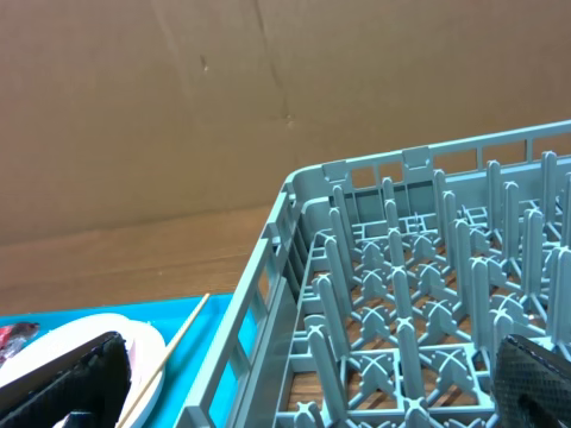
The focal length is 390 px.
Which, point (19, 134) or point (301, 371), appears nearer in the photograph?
point (301, 371)

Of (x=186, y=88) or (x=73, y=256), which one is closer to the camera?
(x=186, y=88)

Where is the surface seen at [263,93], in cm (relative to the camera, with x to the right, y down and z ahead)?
(-3.1, -17.8, 57.3)

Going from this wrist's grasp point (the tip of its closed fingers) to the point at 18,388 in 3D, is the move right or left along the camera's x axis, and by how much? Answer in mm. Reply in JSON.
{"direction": "left", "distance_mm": 52}

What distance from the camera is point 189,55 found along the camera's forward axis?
56.9cm

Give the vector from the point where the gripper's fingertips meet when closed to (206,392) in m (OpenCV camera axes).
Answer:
(-0.046, 0.057, 0.104)

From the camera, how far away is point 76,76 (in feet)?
2.050

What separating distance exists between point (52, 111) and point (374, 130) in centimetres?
53.1

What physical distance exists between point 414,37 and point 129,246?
54.4cm

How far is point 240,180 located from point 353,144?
0.648 ft

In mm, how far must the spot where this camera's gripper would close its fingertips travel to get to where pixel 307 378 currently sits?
236

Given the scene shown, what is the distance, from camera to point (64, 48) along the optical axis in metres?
0.606

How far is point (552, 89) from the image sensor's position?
485 millimetres

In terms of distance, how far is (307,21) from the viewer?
51.4 cm

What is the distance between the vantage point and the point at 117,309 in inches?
18.38

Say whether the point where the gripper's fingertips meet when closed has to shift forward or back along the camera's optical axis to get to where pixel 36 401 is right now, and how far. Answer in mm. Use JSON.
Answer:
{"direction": "back", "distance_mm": 27}

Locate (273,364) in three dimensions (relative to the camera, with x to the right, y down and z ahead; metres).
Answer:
(-0.009, 0.110, 0.284)

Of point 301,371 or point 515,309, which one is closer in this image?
point 515,309

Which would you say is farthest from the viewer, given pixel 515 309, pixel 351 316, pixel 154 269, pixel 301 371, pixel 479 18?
pixel 154 269

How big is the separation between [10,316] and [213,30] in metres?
0.470

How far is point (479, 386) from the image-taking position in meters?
0.247

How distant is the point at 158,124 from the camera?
2.080 ft

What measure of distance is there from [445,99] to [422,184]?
0.164 meters

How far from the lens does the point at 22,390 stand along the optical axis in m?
0.068

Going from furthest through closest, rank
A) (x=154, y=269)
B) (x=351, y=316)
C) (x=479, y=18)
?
(x=154, y=269), (x=479, y=18), (x=351, y=316)

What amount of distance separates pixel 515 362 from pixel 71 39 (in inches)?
27.55

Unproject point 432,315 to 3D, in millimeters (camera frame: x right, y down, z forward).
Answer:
(118, 82, 302)
